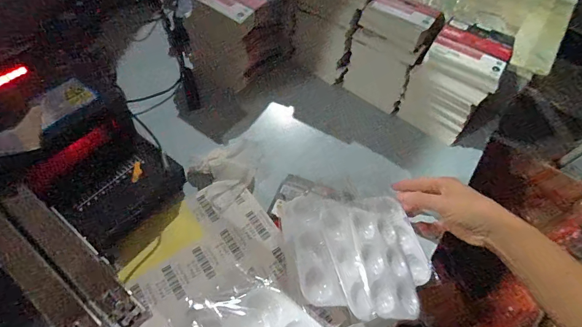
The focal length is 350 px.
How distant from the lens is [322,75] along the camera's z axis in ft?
2.063

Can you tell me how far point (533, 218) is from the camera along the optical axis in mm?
792

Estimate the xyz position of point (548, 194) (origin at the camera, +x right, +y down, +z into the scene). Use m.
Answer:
(0.519, 0.063, 0.735)

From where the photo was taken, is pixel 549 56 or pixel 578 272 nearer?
pixel 578 272

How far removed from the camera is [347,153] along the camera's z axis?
551 mm

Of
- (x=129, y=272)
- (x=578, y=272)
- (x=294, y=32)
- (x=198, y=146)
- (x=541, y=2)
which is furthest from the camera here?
(x=541, y=2)

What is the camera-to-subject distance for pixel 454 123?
560 millimetres

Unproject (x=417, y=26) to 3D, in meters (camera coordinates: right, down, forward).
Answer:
(0.190, -0.207, 0.534)

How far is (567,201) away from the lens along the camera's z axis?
71.2 centimetres

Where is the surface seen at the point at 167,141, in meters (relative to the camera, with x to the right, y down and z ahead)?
(-0.186, -0.033, 0.526)

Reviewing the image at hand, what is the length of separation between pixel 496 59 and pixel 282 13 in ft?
1.090

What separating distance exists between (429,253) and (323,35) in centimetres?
37.9

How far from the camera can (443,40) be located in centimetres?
52.3

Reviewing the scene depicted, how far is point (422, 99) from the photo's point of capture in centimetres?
57.3

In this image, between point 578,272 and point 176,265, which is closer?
point 578,272

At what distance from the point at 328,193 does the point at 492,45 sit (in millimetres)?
314

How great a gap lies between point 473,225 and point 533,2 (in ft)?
2.076

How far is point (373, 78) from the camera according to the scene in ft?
1.974

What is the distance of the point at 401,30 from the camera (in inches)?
21.39

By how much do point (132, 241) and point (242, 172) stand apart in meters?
0.164

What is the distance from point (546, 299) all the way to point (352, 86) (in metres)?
0.402

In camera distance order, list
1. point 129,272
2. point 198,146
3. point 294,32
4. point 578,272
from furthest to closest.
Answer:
point 294,32 > point 198,146 > point 129,272 > point 578,272

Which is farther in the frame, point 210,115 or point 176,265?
point 210,115
